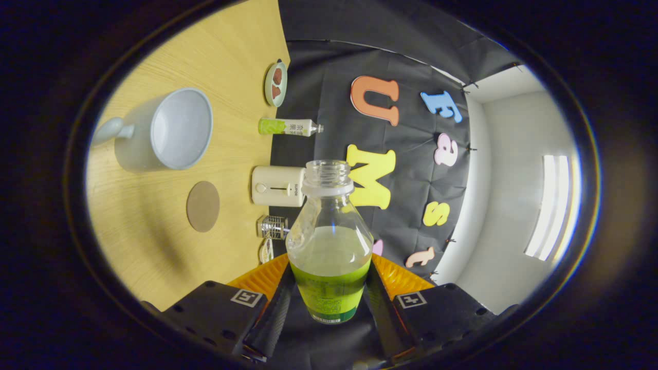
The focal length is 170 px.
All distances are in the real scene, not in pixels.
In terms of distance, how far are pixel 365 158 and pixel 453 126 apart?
74.6cm

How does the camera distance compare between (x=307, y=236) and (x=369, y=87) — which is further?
(x=369, y=87)

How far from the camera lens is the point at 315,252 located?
3.70 inches

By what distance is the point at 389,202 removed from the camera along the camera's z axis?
860 mm

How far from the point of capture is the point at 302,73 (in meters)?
0.60

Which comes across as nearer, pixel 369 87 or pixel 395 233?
pixel 369 87

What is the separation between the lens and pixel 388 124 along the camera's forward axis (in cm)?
77.0

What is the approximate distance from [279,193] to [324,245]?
16.16 inches

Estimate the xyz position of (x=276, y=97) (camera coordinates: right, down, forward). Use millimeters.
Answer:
(-218, -398, 510)

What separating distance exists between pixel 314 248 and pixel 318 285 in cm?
3.4

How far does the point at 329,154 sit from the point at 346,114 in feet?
0.80

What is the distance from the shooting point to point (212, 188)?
0.993 feet

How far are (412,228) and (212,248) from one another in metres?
1.00

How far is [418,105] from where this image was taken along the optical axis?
0.76 metres

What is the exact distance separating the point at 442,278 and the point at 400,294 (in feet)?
6.13

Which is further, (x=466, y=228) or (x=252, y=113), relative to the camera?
(x=466, y=228)

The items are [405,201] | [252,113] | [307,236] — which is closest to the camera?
[307,236]

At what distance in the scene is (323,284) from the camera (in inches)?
3.67

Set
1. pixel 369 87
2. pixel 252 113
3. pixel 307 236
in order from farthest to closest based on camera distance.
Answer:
pixel 369 87 > pixel 252 113 > pixel 307 236

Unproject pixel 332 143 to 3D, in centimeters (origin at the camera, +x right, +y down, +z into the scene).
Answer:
(-0.6, -23.8, 74.0)

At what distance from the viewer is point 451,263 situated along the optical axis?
1130 mm

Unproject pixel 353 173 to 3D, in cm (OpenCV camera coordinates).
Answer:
(9.8, -8.5, 80.1)

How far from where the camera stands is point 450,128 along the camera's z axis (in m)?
0.84
